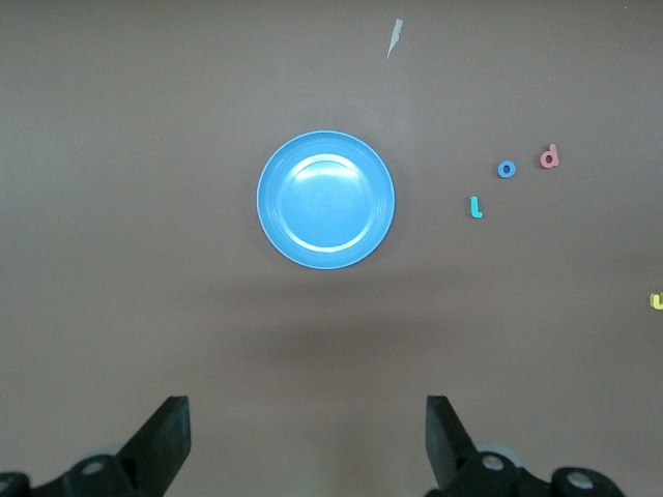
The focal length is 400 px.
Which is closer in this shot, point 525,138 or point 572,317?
point 525,138

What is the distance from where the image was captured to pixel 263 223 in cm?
58.2

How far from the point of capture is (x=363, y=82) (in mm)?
573

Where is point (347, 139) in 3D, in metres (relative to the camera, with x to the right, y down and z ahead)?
(0.018, -0.161, 0.566)

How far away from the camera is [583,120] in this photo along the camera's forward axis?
0.576 metres

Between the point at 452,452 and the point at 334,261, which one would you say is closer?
the point at 452,452

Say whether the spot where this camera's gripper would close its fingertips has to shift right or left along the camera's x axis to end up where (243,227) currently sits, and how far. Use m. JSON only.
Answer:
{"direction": "left", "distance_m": 0.126}

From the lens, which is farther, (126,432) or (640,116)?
(126,432)

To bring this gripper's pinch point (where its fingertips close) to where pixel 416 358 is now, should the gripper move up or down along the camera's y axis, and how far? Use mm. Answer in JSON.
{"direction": "down", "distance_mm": 104}

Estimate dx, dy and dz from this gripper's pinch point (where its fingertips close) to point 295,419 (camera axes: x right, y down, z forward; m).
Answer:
(-0.053, 0.209, 0.486)

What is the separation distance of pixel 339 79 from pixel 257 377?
47.1 centimetres

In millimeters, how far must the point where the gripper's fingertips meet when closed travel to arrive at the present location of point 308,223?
449

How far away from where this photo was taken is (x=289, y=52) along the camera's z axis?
569mm

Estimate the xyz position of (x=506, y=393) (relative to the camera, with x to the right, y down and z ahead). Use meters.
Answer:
(0.274, 0.226, 0.639)

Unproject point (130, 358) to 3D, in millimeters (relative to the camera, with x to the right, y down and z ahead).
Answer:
(-328, 170, 639)

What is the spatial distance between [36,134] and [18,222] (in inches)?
5.41

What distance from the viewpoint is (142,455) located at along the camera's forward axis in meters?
0.114

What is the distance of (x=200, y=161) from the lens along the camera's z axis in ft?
1.944

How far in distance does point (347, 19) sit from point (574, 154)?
1.253 ft

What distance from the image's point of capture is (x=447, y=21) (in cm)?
55.9

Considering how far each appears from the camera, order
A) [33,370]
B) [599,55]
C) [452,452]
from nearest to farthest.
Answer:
[452,452]
[599,55]
[33,370]

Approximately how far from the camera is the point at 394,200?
590mm

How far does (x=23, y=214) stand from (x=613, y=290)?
91.3 cm

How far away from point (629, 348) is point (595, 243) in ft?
0.588

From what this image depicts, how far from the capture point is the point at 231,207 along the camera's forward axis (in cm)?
60.2

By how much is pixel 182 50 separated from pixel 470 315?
579 mm

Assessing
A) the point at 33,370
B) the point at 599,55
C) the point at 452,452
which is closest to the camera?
the point at 452,452
